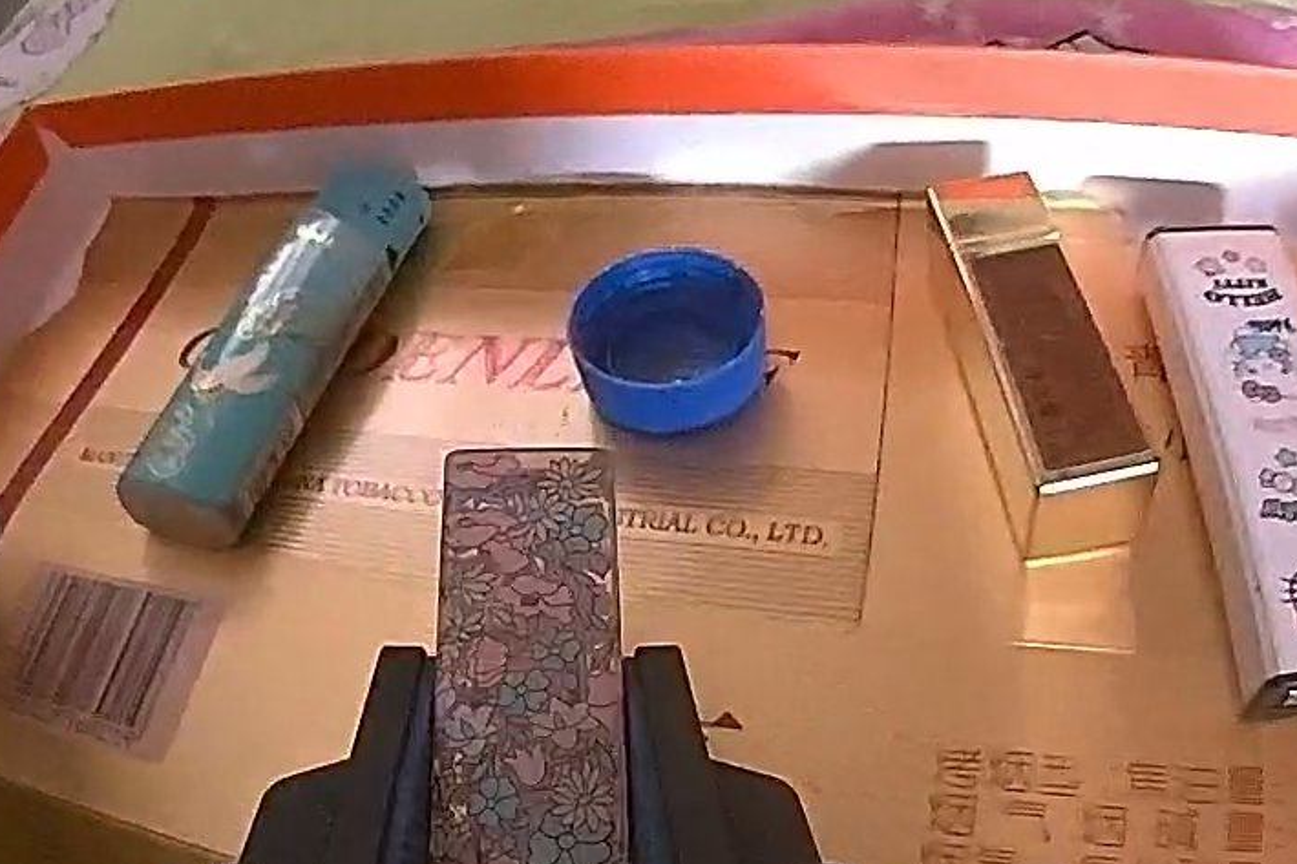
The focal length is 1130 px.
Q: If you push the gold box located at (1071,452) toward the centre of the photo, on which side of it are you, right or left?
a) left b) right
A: b
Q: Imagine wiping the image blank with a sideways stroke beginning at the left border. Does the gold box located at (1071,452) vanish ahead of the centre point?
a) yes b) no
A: b
